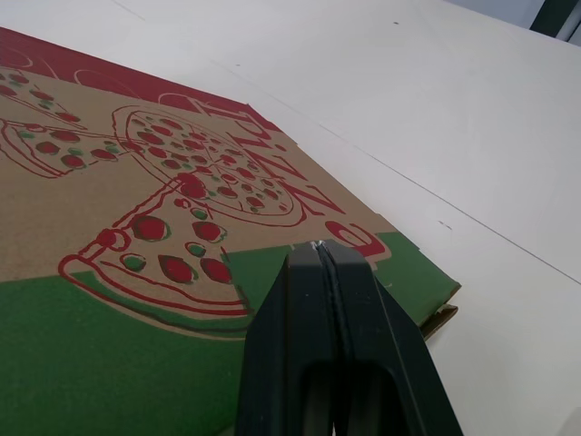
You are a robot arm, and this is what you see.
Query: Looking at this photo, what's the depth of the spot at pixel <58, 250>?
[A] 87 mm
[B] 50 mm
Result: [A]
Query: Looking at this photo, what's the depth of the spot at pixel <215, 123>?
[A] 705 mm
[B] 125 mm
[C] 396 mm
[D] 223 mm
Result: [D]
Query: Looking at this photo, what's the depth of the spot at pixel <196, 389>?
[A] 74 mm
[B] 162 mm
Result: [A]
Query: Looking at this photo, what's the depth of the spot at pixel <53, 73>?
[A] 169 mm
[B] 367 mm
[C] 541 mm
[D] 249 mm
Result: [A]
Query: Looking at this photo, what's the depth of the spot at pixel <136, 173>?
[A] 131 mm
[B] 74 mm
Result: [A]
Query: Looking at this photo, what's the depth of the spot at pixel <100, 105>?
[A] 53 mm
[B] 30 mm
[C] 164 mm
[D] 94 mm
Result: [C]
